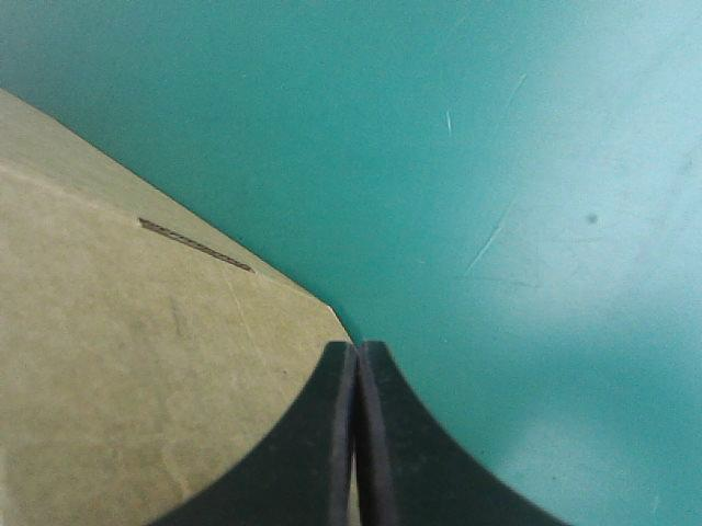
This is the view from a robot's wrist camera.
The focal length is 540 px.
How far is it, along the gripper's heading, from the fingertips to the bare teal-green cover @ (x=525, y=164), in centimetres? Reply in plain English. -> Moving straight along its axis, the tool tip reaches the level of the bare teal-green cover @ (x=525, y=164) after 12.1 centimetres.
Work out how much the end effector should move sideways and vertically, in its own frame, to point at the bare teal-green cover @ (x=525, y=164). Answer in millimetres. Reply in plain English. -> In the gripper's own frame, pointing the fingers straight at the bare teal-green cover @ (x=525, y=164) calls for a shift of 72 millimetres right and 21 millimetres up.
